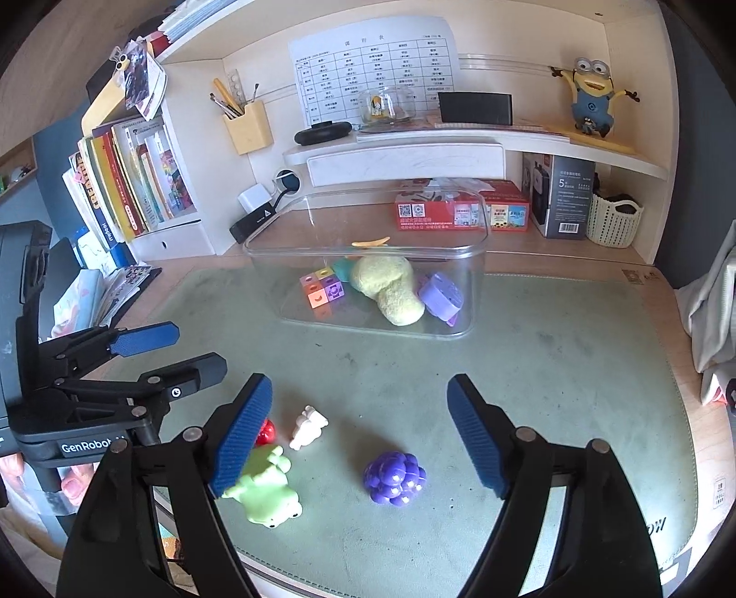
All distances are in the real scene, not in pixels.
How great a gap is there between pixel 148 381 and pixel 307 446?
131 mm

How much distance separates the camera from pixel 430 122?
331 mm

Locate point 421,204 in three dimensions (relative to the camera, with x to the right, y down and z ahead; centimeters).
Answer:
(9.0, -14.1, 39.8)

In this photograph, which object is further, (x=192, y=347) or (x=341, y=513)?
(x=192, y=347)

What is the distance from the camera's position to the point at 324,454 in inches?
7.38

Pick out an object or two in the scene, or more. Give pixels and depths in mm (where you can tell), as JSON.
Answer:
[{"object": "purple grape toy", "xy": [394, 477], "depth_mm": 141}, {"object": "clear plastic container", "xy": [479, 221]}, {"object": "green frog toy", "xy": [265, 492], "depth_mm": 139}, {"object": "white basket", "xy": [614, 221]}]

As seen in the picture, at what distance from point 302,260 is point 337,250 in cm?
4.2

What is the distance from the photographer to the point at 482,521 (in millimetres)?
126

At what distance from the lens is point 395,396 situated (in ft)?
0.713

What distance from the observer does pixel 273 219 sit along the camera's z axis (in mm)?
308

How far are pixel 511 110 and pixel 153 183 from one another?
0.623 meters

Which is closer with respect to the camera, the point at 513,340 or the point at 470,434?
the point at 470,434

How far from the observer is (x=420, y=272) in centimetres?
21.7

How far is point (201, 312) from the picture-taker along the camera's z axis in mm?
360

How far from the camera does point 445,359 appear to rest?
23.6 cm

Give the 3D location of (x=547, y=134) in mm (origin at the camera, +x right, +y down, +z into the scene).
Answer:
(212, -187, 228)

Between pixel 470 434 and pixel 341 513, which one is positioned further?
pixel 341 513

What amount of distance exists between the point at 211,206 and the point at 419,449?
1.696 feet
